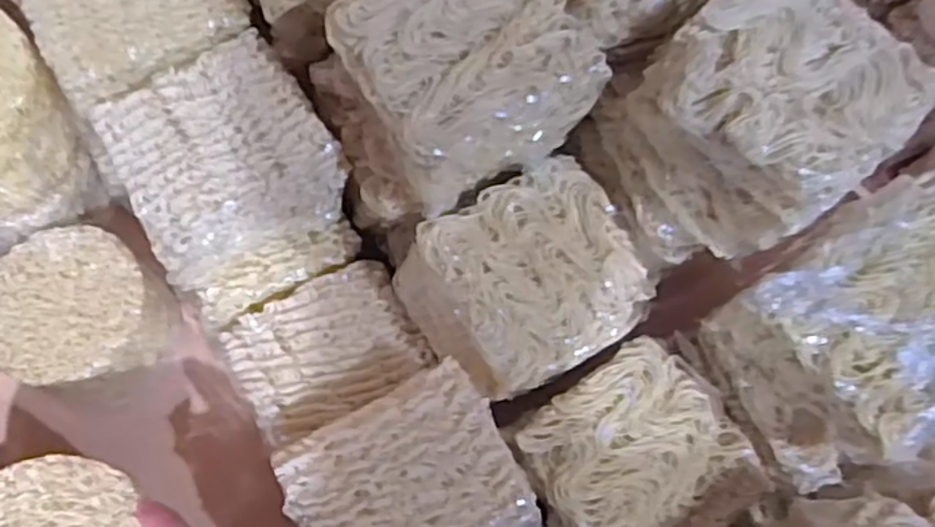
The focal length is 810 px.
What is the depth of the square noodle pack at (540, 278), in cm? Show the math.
Endpoints: (422, 336), (624, 228)
True size ≈ 14.1 cm
Size in the image = √((624 − 422)² + (336 − 228)²) = 229 px
Depth = focal length × true size ÷ size in the image = 810 × 14.1 ÷ 229 = 49.9 cm
